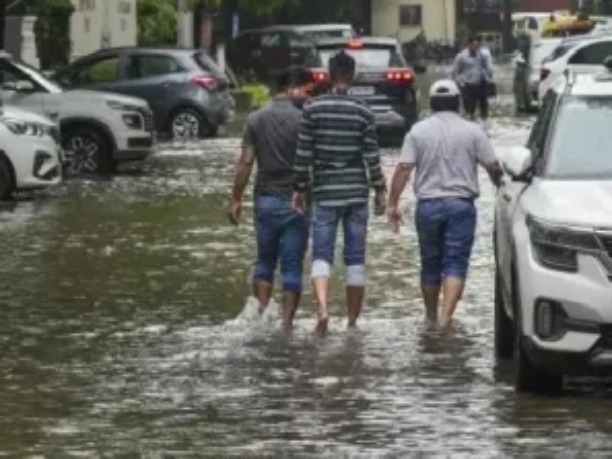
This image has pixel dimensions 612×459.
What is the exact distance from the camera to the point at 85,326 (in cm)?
2176

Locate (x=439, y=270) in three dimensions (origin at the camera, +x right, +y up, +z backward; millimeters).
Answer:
(821, -253, -21510)

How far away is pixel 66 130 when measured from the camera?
4387 centimetres

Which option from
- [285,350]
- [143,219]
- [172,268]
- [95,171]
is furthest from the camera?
[95,171]

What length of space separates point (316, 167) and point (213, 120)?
3309cm

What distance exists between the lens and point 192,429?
16.2 metres

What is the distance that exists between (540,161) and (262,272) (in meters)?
3.45

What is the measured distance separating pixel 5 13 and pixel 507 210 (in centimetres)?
4277

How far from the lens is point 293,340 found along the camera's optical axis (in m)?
20.7

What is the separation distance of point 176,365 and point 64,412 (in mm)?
2284

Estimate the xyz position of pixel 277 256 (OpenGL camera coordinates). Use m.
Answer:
(-0.18, -0.17, -21.74)

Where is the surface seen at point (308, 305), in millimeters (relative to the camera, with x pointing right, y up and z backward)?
(14, -510, -23409)

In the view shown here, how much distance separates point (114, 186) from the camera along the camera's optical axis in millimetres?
40501

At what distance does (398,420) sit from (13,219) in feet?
59.0

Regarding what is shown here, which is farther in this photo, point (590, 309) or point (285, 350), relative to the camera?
point (285, 350)

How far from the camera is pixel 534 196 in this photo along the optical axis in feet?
58.6

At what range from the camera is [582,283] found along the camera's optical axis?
17021 millimetres

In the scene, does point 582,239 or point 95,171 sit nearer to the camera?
point 582,239

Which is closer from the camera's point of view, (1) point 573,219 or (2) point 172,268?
(1) point 573,219

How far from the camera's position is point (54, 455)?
1519 centimetres

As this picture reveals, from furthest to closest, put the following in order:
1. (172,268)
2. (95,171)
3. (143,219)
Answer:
1. (95,171)
2. (143,219)
3. (172,268)

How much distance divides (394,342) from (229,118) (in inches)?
1422

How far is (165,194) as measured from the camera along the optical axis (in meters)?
38.3
